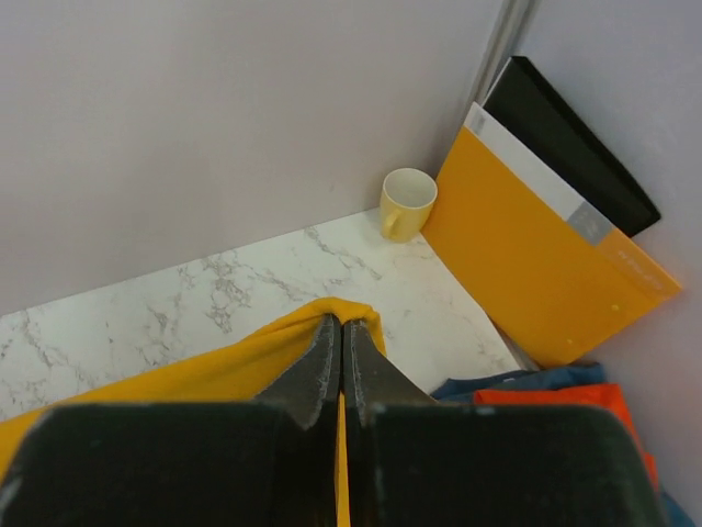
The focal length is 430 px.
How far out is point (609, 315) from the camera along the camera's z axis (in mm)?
491

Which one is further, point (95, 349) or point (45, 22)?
point (95, 349)

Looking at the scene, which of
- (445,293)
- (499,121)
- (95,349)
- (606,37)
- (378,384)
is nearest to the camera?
(378,384)

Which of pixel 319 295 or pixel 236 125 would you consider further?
pixel 319 295

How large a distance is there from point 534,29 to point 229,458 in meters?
0.596

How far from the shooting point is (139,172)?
19.39 inches

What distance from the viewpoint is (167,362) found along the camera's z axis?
0.570m

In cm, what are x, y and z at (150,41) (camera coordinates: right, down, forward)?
(-17.9, -20.2, 38.4)

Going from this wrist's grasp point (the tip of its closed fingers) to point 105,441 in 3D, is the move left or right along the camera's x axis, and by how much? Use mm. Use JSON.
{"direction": "left", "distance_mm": 17}

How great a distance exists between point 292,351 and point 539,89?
45.3cm

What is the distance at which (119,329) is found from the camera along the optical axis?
0.590 metres

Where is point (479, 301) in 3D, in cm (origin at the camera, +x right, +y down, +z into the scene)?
(19.9, 5.6, 65.0)

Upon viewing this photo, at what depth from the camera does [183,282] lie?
0.636m

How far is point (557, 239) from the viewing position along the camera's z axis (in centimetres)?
51.0

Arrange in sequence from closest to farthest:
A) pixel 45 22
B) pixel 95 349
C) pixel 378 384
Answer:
pixel 378 384 → pixel 45 22 → pixel 95 349

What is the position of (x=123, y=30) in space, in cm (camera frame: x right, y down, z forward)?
(-19.6, -20.3, 36.8)

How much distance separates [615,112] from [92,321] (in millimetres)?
695

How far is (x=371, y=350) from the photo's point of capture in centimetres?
10.8

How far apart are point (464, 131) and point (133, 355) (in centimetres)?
53.7

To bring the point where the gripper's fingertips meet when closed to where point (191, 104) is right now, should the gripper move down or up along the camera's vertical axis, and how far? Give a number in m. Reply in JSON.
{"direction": "up", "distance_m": 0.189}

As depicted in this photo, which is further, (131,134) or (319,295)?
(319,295)

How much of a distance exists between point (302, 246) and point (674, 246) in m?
0.479

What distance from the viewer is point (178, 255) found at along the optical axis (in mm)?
635

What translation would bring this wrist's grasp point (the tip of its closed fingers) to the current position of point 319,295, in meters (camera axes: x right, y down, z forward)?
(-0.042, 0.026, 0.493)

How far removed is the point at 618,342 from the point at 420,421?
59.7 cm

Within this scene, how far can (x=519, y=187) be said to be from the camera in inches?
20.86

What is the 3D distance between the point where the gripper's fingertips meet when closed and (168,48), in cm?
37.0
